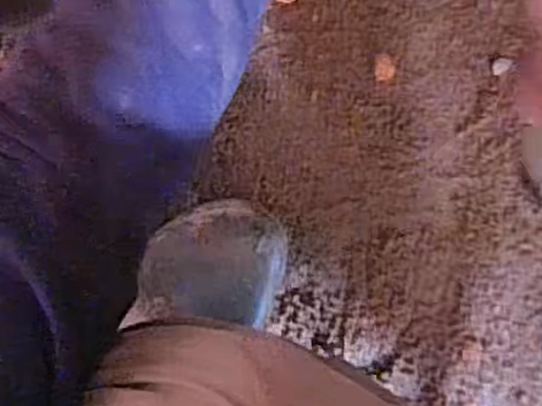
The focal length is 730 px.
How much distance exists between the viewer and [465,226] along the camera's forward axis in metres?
0.598

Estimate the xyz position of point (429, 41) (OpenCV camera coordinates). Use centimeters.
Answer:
(11.8, -12.3, 56.7)

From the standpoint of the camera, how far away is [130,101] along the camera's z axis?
0.282 m

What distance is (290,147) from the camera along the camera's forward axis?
58.1 centimetres

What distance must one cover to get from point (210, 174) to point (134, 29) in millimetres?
313

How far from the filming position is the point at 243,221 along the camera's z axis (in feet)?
1.781

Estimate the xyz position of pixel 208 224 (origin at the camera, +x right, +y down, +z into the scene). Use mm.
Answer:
(-47, 15, 546)

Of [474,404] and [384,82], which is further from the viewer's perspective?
[474,404]

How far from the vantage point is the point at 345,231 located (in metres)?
0.600

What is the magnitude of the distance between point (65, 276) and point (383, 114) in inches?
14.10

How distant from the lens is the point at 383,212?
59.8cm

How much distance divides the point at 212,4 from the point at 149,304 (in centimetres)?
32.0

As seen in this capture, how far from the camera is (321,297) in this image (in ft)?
2.001

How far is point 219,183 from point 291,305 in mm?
115

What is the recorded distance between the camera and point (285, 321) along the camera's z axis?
612mm

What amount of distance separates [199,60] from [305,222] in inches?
12.47

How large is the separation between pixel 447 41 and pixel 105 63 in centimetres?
35.8

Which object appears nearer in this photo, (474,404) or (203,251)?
(203,251)

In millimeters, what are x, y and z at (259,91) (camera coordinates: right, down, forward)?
(-10, -87, 567)

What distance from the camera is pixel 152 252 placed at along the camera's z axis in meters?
0.550
